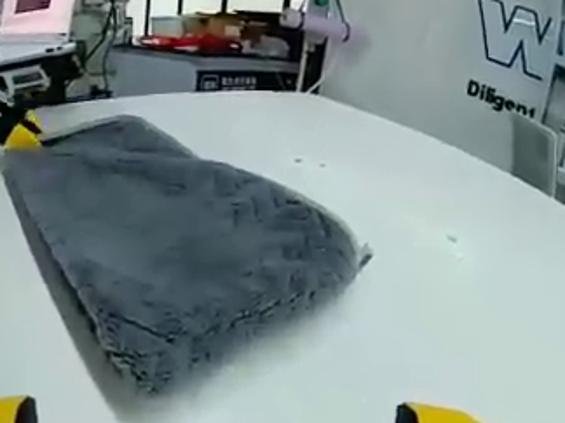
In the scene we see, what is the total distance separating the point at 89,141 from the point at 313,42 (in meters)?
2.232

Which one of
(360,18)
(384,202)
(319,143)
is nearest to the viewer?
(384,202)

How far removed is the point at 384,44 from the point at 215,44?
1.198 m

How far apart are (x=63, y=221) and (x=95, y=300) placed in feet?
0.310

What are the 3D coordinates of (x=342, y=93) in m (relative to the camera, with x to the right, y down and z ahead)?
(0.480, -0.898, 2.668)

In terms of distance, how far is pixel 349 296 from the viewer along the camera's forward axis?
26.4 centimetres

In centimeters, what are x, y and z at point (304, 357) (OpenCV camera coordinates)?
(1.5, 8.6, 20.4)

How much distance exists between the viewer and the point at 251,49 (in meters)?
2.386

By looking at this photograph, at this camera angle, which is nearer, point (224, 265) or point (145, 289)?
point (145, 289)

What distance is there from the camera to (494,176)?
69.8 cm

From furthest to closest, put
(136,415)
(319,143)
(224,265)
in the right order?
(319,143) → (224,265) → (136,415)

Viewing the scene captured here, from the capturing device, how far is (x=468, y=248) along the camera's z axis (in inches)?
14.69

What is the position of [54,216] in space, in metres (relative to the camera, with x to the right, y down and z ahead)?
(-0.160, 0.002, 0.223)

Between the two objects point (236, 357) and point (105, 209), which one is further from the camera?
point (105, 209)

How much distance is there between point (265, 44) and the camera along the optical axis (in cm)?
240.1

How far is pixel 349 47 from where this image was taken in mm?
2523

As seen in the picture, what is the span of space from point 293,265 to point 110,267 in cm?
10.8

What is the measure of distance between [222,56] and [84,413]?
2.273 m

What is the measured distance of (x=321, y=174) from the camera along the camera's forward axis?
1.571ft

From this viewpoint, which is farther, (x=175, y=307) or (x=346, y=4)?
(x=346, y=4)

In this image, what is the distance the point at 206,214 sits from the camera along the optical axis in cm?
25.2

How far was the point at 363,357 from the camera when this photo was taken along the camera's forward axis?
21.2 centimetres

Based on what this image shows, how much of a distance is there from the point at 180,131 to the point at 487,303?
489mm
